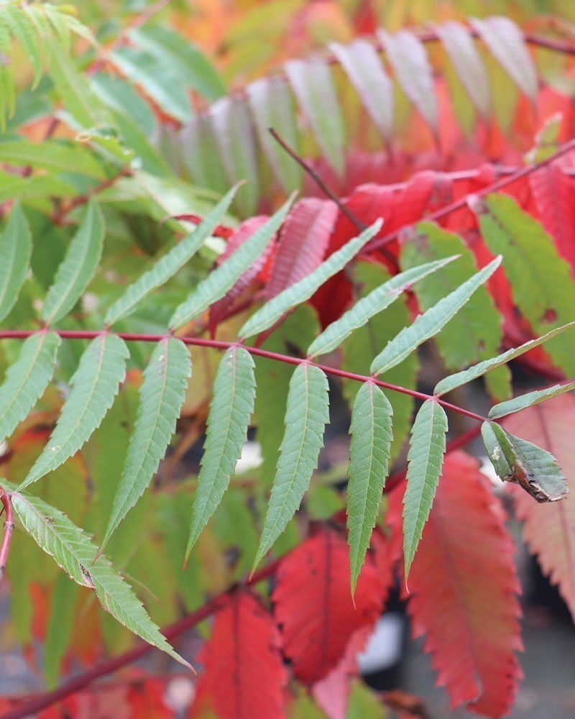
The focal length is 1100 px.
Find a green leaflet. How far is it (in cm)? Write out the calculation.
Position in the image: (366, 469)
Edge pixels: (353, 593), (374, 385)
Size in pixels = √((374 - 353)² + (593 - 385)²) = 209 px
Real size ≈ 7.4 cm
Distance = focal length · real size / size in pixels = 1100 · 7.4 / 209 = 38.9 cm
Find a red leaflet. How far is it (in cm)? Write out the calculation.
Position in the image: (323, 604)
Edge pixels: (308, 683), (334, 532)
Size in pixels = √((334 - 308)² + (683 - 532)²) = 153 px
Real size ≈ 7.1 cm
Distance = focal length · real size / size in pixels = 1100 · 7.1 / 153 = 51.0 cm
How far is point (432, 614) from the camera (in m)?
0.49
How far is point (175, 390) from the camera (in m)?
0.42
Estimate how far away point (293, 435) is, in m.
0.40
